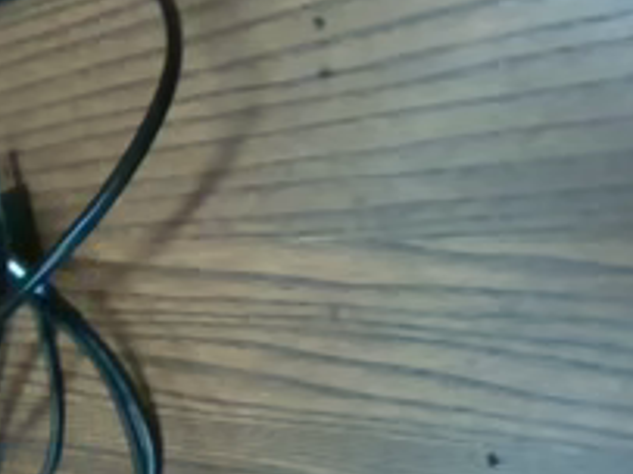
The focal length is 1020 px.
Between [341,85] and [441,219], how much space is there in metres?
0.046

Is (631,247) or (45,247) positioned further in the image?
(45,247)

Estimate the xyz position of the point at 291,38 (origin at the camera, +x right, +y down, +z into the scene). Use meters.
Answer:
(-0.008, -0.057, 0.293)

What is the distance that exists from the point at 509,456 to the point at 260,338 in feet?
0.252

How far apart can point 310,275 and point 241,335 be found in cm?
3.1

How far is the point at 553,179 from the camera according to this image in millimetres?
274

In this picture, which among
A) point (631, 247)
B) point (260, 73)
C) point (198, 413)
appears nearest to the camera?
point (631, 247)

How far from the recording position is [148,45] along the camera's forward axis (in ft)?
1.021

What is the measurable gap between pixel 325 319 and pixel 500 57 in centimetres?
8.8

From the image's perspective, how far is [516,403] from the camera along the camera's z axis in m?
0.288

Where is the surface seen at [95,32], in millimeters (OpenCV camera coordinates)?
(-71, -66, 317)

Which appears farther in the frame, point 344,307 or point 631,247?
point 344,307

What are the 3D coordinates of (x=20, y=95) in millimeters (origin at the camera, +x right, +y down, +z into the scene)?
(-100, -49, 333)

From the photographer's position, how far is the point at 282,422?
1.039ft

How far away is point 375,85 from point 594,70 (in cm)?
5.5

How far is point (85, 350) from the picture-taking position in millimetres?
330

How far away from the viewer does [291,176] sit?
0.301 m

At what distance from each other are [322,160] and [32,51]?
10.8 cm

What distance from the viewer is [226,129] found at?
30.6cm

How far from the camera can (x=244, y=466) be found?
324 mm

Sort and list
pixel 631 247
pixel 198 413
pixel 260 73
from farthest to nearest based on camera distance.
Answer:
pixel 198 413 > pixel 260 73 > pixel 631 247

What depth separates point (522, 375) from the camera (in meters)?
0.286
